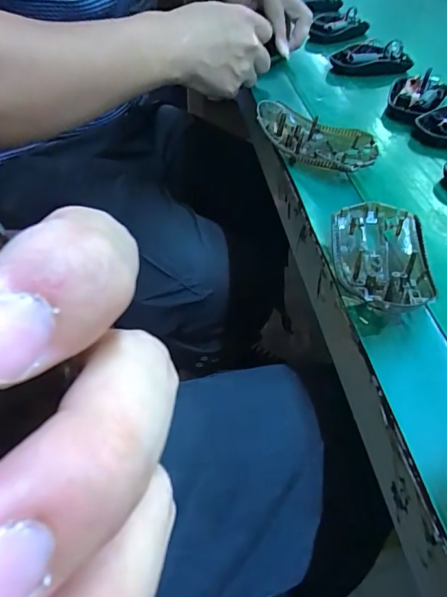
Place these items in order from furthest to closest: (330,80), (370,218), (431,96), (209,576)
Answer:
(330,80) → (431,96) → (370,218) → (209,576)

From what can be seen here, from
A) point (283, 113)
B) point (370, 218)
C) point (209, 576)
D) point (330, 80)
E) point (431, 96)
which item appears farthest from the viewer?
point (330, 80)

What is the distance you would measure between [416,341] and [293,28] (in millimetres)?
460

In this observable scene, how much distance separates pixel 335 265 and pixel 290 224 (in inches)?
3.65

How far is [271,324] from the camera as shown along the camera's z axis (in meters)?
0.607

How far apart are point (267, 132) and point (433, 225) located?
0.162 m

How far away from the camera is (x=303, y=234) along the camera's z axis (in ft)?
1.116

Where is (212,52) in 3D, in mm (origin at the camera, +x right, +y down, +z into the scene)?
(-11, -240, 420)

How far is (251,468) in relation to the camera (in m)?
0.283

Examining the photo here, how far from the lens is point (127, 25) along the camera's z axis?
0.380 m

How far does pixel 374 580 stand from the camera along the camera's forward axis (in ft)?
2.712

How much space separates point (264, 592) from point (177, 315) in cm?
31.9

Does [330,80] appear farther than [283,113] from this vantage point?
Yes

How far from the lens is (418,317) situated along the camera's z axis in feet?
0.879

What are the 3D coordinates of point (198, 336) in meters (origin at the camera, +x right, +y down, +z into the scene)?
(-0.033, 0.050, 0.565)

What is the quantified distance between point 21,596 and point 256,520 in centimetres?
23.2

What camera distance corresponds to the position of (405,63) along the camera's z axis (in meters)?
0.537

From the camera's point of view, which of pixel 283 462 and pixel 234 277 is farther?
pixel 234 277

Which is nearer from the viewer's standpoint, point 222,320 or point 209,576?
point 209,576

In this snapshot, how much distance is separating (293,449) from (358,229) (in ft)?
0.523

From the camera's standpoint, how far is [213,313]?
1.785ft

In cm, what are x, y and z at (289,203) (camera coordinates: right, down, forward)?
(5.7, -8.2, 37.3)

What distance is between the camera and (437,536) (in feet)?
0.631
